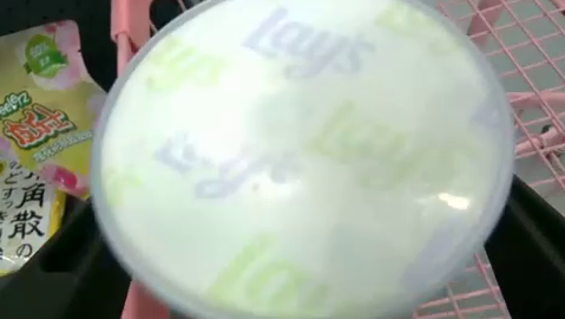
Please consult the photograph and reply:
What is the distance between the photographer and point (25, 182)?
1.532 feet

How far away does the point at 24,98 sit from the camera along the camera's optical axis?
325 millimetres

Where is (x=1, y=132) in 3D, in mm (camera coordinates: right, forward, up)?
(-261, 354, 25)

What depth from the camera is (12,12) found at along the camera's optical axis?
1.513 ft

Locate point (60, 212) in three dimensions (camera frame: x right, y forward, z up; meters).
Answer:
(-0.262, 0.449, -0.062)

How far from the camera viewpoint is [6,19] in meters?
0.468

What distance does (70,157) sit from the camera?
0.372 meters

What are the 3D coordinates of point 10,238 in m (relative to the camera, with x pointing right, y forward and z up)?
(-0.315, 0.436, -0.091)

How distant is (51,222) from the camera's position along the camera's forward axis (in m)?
0.438

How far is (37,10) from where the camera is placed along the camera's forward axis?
1.528 feet

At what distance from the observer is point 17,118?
0.340 meters

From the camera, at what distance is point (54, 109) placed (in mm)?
327
